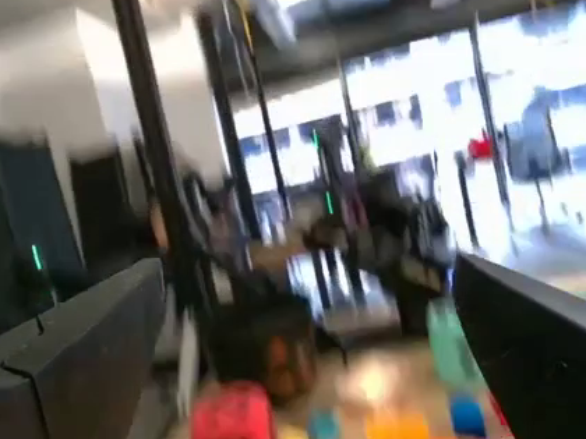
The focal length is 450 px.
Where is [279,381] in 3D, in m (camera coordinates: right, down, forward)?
(-0.018, 0.213, 0.606)

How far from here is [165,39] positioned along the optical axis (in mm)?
4102

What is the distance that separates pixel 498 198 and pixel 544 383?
443.8cm

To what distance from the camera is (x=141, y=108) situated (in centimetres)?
73.6

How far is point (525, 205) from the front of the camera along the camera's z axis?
4112 mm

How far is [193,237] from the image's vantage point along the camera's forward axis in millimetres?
764

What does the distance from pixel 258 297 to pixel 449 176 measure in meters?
3.773

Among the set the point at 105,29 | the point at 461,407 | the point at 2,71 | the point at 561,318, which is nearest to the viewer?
the point at 561,318

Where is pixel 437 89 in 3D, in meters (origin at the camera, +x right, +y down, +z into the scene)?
(1.292, -1.167, 4.090)

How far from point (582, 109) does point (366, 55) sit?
6.290ft

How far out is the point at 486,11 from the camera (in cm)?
397.6

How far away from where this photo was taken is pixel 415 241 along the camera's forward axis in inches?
23.82

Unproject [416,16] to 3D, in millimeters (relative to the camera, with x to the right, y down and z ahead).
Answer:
(1104, -1829, 4049)

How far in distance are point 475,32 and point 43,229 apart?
391.7 cm

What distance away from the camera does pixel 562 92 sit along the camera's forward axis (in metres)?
3.974

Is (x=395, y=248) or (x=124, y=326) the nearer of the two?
(x=124, y=326)

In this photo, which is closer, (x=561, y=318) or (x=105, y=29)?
(x=561, y=318)

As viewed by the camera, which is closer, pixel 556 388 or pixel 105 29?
pixel 556 388

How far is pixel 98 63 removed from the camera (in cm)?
409.5

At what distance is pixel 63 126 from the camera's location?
13.218ft

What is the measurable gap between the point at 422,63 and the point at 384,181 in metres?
3.828

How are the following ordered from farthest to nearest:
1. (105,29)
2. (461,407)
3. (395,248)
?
(105,29) > (395,248) > (461,407)

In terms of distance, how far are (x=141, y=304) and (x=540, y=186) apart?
4545mm
